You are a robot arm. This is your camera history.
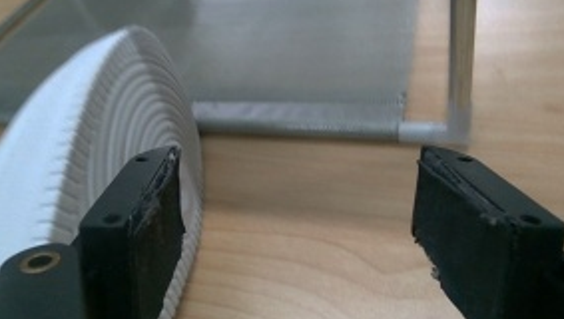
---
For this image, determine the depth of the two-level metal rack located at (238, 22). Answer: Approximately 36.2 cm
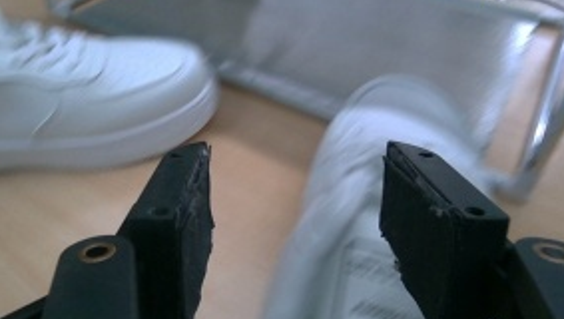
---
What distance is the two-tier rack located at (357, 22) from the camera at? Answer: Approximately 44.8 cm
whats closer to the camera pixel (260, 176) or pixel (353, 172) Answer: Pixel (353, 172)
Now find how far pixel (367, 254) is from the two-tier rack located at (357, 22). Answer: Approximately 32.6 cm
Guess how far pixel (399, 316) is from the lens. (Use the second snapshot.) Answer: Approximately 16.7 cm
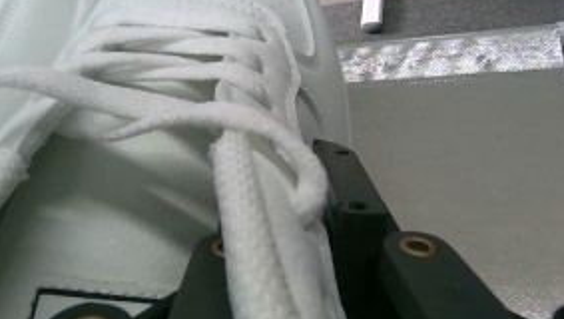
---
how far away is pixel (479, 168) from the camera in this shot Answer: Approximately 17.9 cm
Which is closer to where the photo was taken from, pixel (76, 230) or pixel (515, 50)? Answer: Pixel (76, 230)
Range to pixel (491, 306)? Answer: Approximately 5.8 cm
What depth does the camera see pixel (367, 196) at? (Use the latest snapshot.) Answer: Approximately 8.5 cm
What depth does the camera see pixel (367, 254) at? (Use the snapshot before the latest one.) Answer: Approximately 17.9 cm
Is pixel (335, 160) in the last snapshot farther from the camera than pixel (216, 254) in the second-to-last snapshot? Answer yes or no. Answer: No
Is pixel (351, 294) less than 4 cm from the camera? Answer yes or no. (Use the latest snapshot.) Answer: No
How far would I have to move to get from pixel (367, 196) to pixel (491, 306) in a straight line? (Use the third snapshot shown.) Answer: Approximately 3.1 cm
